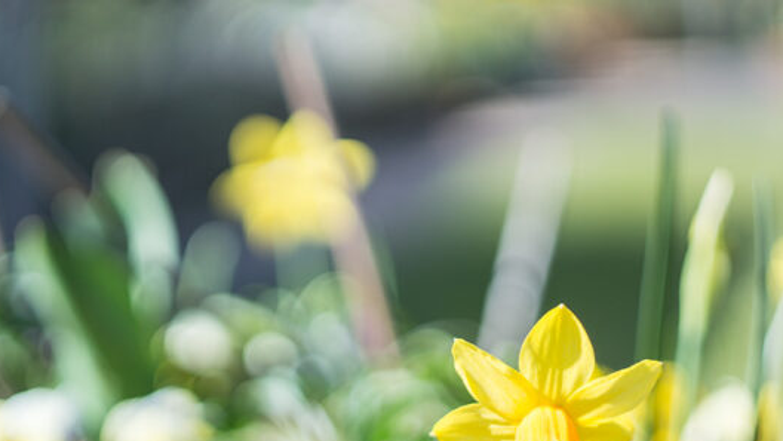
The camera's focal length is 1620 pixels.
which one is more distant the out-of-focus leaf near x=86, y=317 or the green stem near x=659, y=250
out-of-focus leaf

